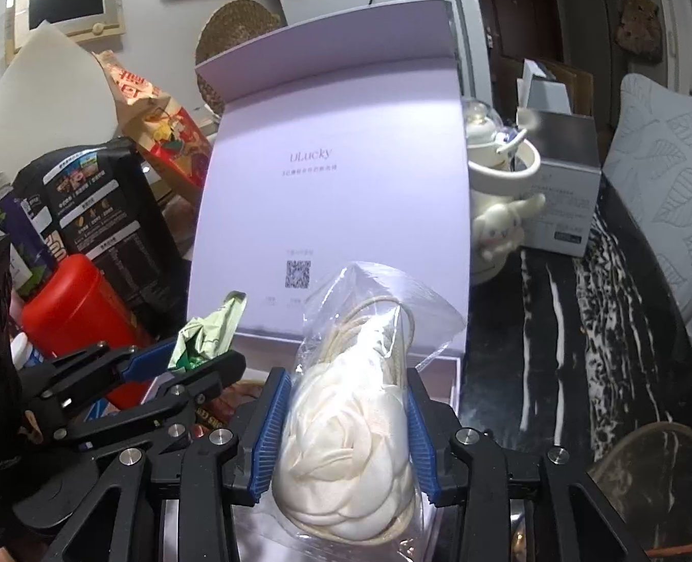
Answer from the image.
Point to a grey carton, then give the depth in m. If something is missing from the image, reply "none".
(561, 189), 0.240 m
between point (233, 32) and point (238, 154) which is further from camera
Point (233, 32).
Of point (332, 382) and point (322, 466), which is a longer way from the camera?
Point (332, 382).
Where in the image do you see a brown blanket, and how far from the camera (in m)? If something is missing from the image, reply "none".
none
